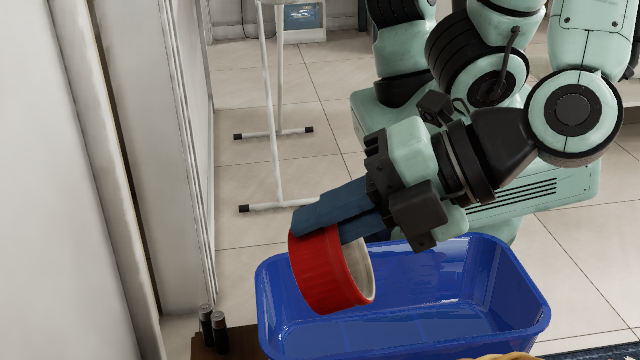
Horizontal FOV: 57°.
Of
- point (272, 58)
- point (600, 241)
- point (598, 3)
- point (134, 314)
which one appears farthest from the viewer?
point (272, 58)

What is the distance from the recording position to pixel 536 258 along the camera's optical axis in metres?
1.983

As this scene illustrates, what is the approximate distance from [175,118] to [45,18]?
978 mm

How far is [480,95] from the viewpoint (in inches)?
28.42

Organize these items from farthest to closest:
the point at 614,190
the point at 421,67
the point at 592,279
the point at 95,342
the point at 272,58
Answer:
the point at 272,58 > the point at 614,190 > the point at 592,279 > the point at 421,67 > the point at 95,342

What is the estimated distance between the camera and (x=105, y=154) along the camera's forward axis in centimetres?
60.5

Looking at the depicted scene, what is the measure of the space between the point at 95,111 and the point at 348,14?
3840 mm

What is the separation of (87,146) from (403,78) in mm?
576

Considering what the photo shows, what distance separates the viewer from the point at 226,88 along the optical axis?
3.369 meters

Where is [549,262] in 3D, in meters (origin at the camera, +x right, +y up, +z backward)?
(0.757, -0.272, -1.963)

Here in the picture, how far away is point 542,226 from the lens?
2137 mm

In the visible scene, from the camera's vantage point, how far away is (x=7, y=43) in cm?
42.4

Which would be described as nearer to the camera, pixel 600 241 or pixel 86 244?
pixel 86 244

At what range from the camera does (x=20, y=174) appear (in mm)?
422

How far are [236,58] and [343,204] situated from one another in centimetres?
346.3

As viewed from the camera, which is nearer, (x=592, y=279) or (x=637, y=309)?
(x=637, y=309)

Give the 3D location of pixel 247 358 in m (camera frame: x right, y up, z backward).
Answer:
(-0.073, -0.179, -0.597)

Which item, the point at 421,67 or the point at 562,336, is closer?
the point at 421,67

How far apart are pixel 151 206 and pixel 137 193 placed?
2.10 inches

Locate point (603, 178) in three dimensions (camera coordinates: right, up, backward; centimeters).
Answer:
(114.6, 0.6, -240.5)

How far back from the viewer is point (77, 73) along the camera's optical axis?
56.0 cm

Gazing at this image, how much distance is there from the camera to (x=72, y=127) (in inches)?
22.19

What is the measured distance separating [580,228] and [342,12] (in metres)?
2.617
